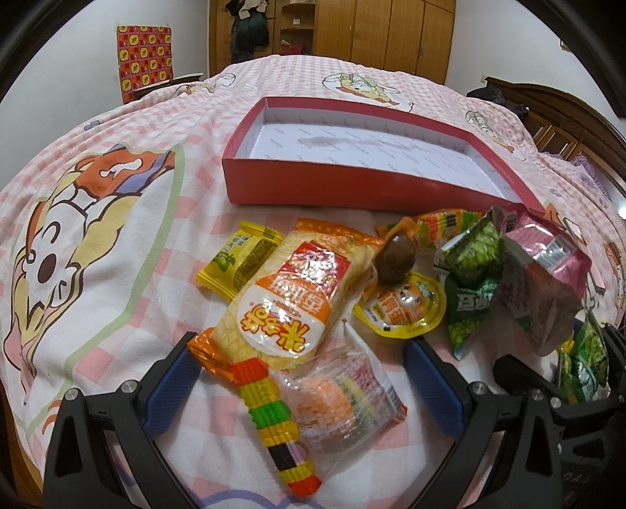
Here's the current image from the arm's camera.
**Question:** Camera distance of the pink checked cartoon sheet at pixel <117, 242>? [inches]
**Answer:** 4.5 inches

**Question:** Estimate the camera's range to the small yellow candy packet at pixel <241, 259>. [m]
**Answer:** 0.110 metres

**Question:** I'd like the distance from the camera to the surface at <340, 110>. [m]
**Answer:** 0.234 metres

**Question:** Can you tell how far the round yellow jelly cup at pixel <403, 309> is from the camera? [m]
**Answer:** 0.100 metres

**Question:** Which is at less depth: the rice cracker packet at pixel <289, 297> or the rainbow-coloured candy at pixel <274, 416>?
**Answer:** The rainbow-coloured candy

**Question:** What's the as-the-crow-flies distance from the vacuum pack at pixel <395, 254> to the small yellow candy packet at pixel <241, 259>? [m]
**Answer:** 0.071 metres

